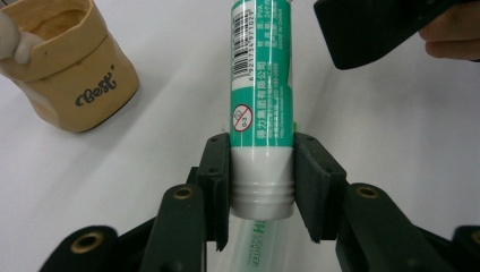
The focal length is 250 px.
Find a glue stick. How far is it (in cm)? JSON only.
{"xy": [260, 96], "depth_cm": 7.7}
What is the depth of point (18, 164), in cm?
19.7
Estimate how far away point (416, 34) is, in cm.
23.0
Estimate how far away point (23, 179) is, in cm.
18.9
